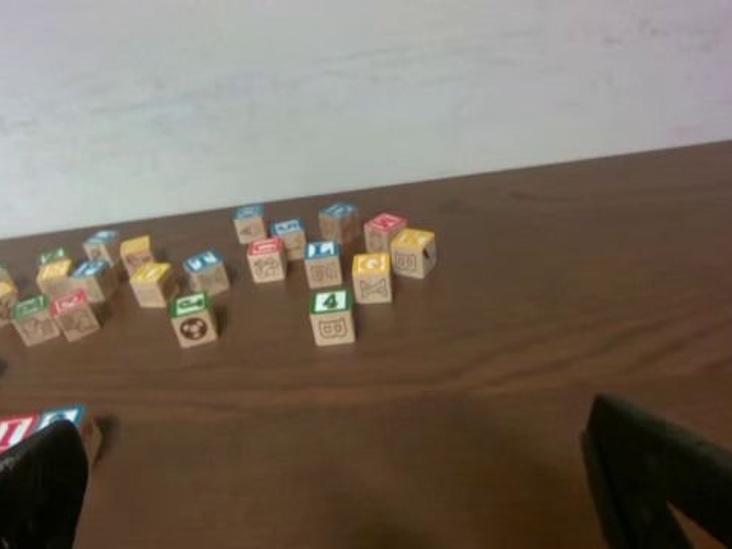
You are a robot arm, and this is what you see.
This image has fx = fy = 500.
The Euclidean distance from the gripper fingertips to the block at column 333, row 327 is 27.4 cm.
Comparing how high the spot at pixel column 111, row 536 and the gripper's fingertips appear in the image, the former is lower.
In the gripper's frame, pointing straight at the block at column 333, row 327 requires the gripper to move down.
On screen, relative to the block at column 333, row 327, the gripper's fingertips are lower.
